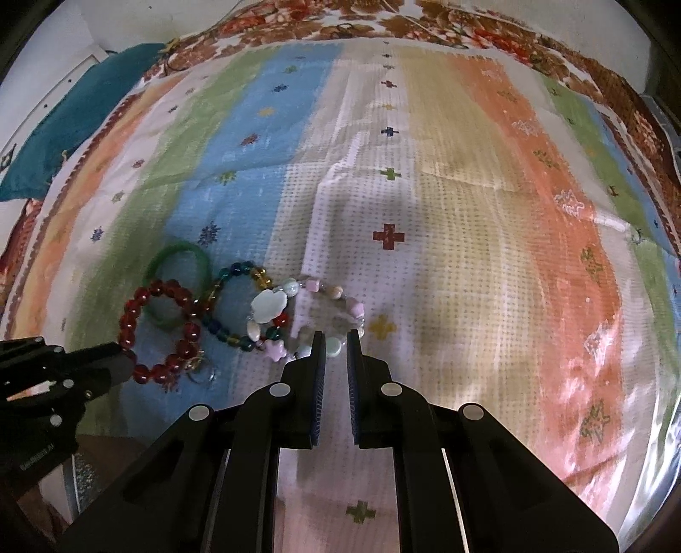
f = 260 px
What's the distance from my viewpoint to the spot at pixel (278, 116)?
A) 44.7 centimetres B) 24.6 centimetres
B
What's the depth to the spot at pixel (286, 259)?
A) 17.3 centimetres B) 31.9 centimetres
A
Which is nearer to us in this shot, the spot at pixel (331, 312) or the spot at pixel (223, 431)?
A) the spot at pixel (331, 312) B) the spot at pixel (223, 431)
B
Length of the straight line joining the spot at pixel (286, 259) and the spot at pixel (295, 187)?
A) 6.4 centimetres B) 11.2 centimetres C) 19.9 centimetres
A
